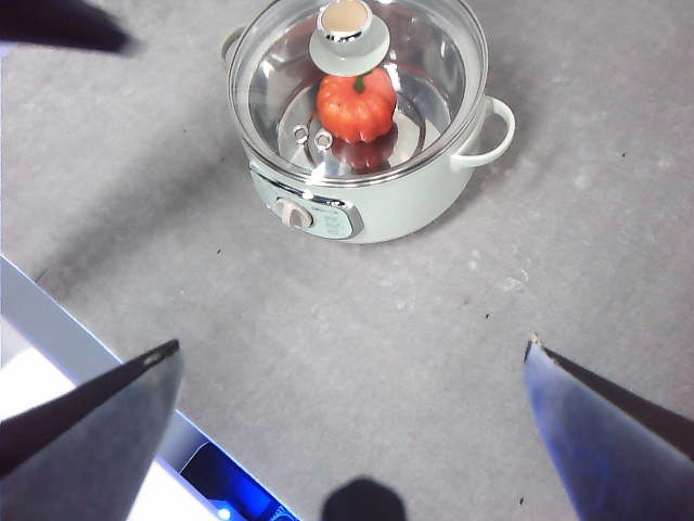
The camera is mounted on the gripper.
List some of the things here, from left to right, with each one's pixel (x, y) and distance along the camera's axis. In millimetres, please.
1. glass lid: [338, 92]; 475 mm
2. red pumpkin: [360, 109]; 474 mm

